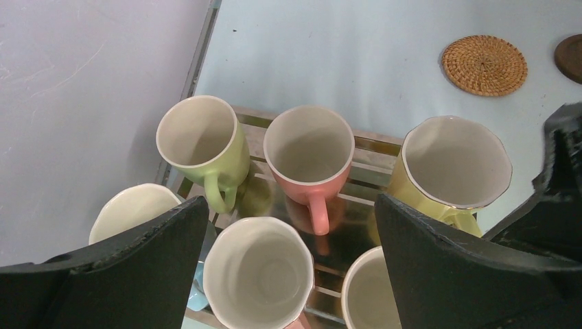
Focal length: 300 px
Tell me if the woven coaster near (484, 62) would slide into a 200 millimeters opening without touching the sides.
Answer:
Yes.
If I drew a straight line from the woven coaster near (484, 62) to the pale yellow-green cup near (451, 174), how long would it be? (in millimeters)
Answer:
230 millimeters.
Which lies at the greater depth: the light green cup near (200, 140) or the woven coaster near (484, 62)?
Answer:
The woven coaster.
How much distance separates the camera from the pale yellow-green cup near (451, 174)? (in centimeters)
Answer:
27.4 centimeters.
